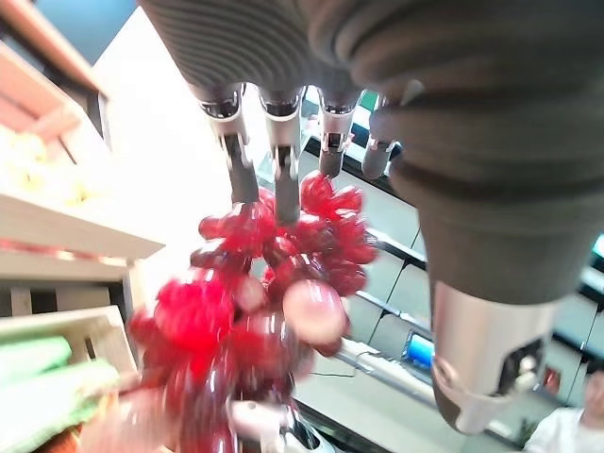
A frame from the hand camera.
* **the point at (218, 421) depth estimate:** 0.121 metres
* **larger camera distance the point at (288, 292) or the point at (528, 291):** the point at (288, 292)
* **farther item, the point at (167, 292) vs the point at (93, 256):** the point at (93, 256)
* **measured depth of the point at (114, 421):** 0.128 metres
